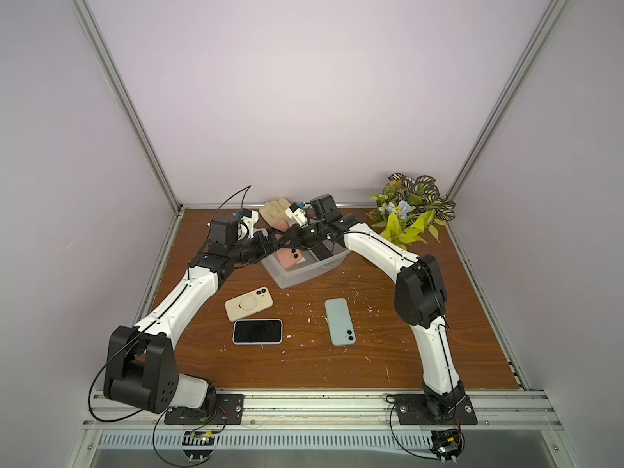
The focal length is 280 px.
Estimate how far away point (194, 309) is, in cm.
54.0
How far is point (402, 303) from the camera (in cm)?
58.0
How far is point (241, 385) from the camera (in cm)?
79.3
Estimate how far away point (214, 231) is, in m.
0.649
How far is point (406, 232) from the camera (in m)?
0.848
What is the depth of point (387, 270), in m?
0.612
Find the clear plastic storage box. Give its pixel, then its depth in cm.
(310, 265), 88.5 cm
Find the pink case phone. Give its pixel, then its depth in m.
(288, 257), 0.855 m
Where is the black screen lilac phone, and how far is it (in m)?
(246, 332), 0.891 m
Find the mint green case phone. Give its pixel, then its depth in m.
(341, 321), 0.904 m
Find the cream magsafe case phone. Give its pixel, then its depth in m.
(242, 307), 0.935 m
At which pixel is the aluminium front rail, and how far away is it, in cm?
(323, 412), 75.8 cm
